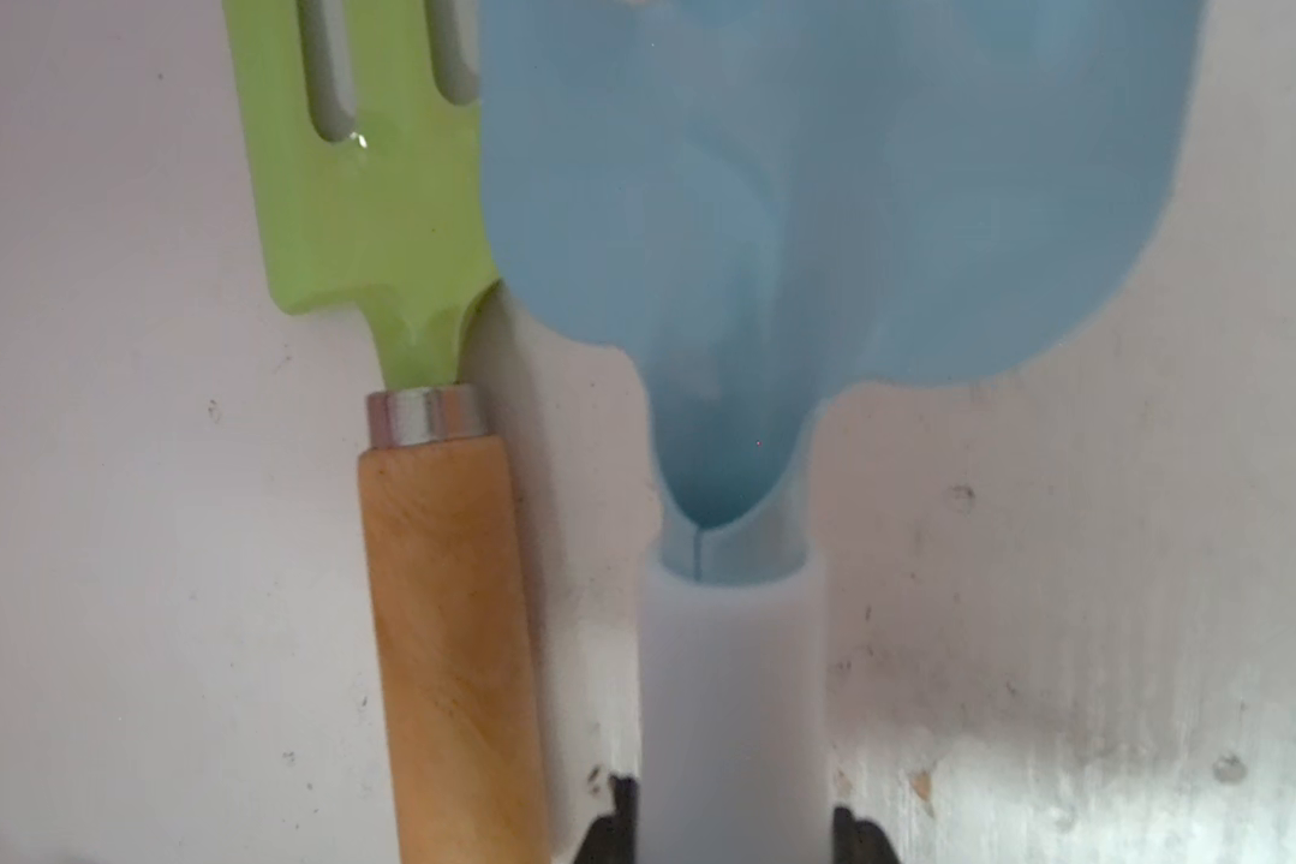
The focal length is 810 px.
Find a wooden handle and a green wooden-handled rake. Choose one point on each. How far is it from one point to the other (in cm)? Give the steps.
Wooden handle: at (437, 490), depth ≈ 12.1 cm
Green wooden-handled rake: at (365, 200), depth ≈ 13.4 cm
Gap across the image ≈ 4.7 cm
Depth gap = 13.4 - 12.1 = 1.3 cm
Total distance = sqrt(gap across the image^2 + depth gap^2) = sqrt(4.7^2 + 1.3^2) = 4.9 cm
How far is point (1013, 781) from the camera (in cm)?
11.3
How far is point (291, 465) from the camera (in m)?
0.155
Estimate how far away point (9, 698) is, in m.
0.202
